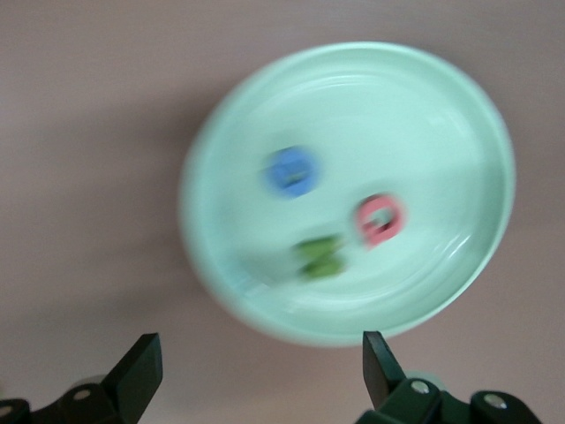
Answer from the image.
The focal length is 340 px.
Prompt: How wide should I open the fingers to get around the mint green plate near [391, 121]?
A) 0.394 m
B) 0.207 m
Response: B

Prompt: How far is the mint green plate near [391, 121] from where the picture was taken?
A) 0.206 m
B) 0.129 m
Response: A

